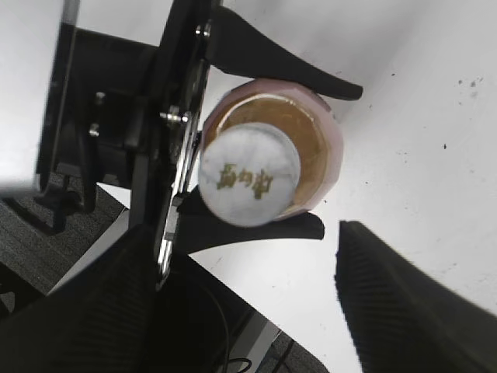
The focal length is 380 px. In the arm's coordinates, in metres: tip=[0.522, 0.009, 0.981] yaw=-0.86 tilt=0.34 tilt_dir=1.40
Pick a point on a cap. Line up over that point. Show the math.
Cap: pixel (248, 176)
Where the gripper would land: (266, 214)
Error right in the picture ~ 0.002 m
Error up in the picture ~ 0.027 m
Picture right, in the arm's axes = (cos(yaw), sin(yaw)) = (cos(-0.86), sin(-0.86)) = (0.652, -0.758)
Picture up, in the arm's axes = (-sin(yaw), cos(yaw)) = (0.758, 0.652)
Move = error right * picture right + error up * picture up = 0.002 * (0.652, -0.758) + 0.027 * (0.758, 0.652) = (0.022, 0.016) m
Target = tip + move = (0.522, 0.009) + (0.022, 0.016) = (0.544, 0.025) m
Length of the move = sqrt(0.022**2 + 0.016**2) = 0.027 m
Lined up already (within 0.02 m)? 0.027 >= 0.02, so no
